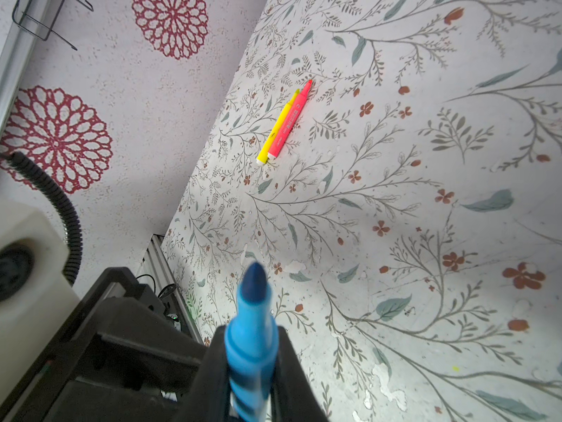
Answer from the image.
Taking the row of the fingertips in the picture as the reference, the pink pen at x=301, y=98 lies above it.
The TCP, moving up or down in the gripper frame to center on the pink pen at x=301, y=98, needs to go 6.1 cm up.
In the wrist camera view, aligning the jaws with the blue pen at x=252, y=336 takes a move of 0.1 cm right and 3.2 cm up.
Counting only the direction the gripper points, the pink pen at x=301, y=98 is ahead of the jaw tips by 31.8 cm.
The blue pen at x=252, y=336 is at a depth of 6.1 cm.
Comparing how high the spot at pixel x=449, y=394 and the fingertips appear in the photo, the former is lower.
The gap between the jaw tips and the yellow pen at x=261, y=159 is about 31.0 cm.
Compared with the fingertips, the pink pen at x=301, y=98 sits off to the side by 7.9 cm right.
